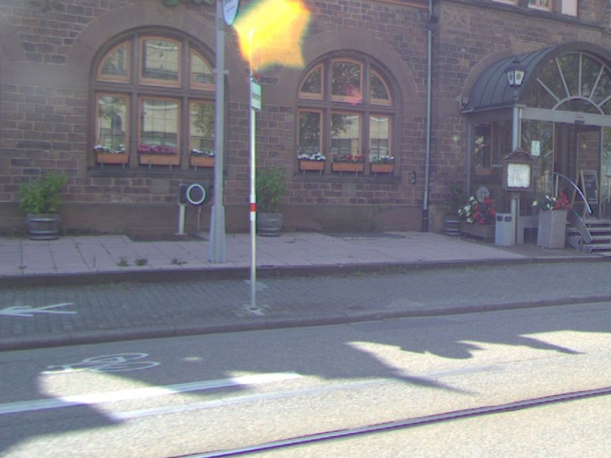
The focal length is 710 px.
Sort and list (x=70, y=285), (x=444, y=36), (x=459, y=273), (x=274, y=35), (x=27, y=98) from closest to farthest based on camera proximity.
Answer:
(x=70, y=285) < (x=459, y=273) < (x=27, y=98) < (x=274, y=35) < (x=444, y=36)

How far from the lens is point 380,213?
52.8 ft

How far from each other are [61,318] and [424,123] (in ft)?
33.1

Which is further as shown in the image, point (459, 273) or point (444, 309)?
point (459, 273)

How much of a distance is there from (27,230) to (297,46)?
6.21 meters

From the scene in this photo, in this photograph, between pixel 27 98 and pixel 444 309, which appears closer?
pixel 444 309

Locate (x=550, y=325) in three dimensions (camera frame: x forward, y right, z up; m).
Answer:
(7.75, 2.77, -1.06)

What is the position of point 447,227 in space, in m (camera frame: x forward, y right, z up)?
(15.76, 3.20, 0.03)

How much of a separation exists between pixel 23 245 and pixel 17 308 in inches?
151

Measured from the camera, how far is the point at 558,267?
12.1 meters

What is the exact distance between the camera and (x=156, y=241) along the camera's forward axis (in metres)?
13.1

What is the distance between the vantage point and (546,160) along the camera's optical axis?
17.5m

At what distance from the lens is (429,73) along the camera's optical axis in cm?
1609

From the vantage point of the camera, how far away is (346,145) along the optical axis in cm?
1618

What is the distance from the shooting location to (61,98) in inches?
538

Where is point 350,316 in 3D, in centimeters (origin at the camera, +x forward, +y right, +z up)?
(866, 57, -102)

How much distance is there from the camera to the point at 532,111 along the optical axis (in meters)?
14.6

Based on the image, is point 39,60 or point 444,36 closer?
point 39,60

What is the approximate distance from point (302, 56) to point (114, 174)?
4455 mm

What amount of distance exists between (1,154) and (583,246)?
1099cm

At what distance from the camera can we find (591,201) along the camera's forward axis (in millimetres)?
17399

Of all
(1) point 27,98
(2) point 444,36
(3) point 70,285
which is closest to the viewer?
(3) point 70,285

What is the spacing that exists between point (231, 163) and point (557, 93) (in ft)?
28.1
